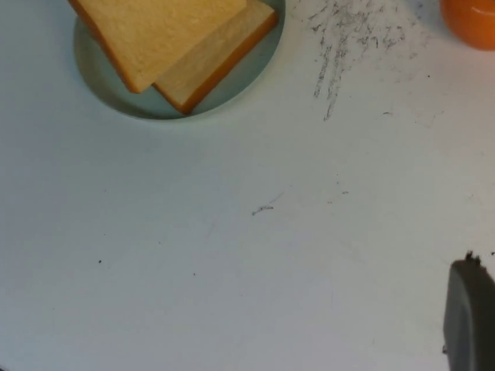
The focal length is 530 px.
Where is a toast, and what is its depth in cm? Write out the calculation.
Pixel: (185, 84)
Edge pixels: (168, 101), (265, 4)
Span in the image = √((265 - 168)² + (101 - 4)²) = 137 px
Physical span ≈ 11.2 cm
Distance = focal length · physical span / span in the image = 530 · 11.2 / 137 = 43.3 cm
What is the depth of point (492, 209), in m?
0.373
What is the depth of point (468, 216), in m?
0.374
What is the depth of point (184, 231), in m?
0.406
